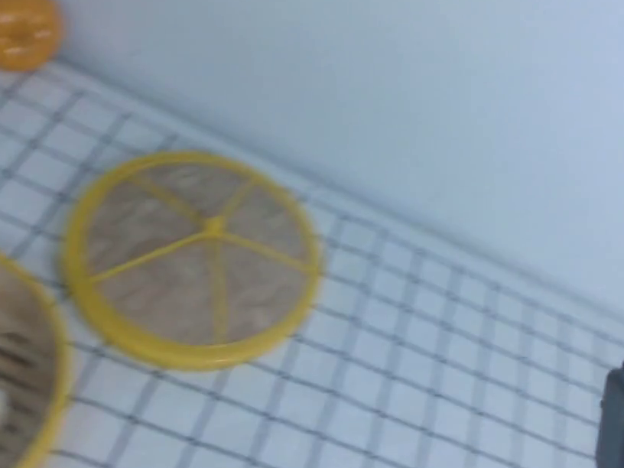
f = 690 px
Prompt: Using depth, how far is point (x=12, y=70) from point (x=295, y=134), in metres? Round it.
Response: About 0.26 metres, straight-line.

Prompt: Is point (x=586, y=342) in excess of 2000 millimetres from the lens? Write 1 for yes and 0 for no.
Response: 0

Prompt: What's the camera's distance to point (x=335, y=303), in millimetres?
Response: Looks like 634 millimetres.

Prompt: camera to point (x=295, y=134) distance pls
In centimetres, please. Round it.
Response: Its depth is about 70 centimetres.

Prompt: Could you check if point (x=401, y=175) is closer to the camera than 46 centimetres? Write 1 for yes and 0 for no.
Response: 0

